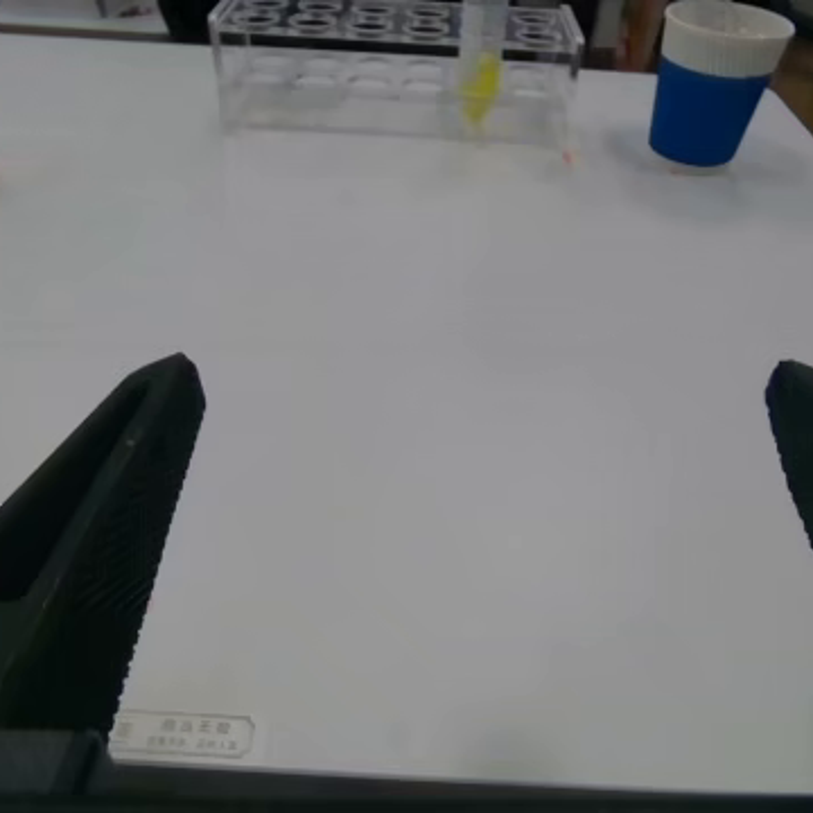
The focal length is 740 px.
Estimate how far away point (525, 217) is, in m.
0.438
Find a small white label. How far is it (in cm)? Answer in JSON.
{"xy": [177, 735], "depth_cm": 20.8}
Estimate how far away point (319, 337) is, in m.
0.346
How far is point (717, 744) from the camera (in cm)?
21.4
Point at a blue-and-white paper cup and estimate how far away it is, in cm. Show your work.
Pixel: (723, 37)
Opposite edges: (659, 77), (762, 90)
Apparent span = √((762 − 659)² + (90 − 77)²) = 104 px
Real span ≈ 6.3 cm
Distance = focal length × real span / apparent span = 740 × 6.3 / 104 = 44.8 cm
